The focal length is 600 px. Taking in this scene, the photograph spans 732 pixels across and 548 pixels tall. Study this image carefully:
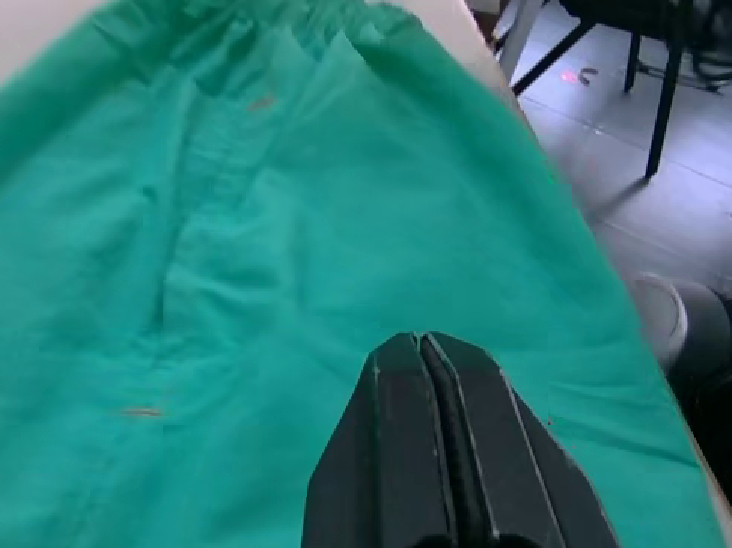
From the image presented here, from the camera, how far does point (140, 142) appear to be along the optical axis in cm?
23.8

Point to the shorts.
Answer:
(250, 246)

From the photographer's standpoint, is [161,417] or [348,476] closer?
[348,476]

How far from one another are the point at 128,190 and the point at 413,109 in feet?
0.419

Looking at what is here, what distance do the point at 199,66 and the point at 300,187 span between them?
0.312 feet

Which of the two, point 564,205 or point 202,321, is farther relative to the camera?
point 564,205

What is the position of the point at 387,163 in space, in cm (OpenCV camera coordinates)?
(0.9, -4.5, 24.7)

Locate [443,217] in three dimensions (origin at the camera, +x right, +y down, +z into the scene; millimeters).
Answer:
(29, -21, 224)

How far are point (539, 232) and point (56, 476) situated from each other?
0.170 meters

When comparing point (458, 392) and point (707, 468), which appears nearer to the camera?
point (458, 392)

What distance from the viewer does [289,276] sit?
0.641ft

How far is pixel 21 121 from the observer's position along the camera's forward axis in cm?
21.9

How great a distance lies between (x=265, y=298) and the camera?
187 millimetres

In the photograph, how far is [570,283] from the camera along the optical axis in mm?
194

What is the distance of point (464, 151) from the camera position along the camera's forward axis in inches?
9.98

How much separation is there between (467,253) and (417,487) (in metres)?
0.153

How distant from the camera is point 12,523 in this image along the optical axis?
12.8 cm

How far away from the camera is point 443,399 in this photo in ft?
0.236
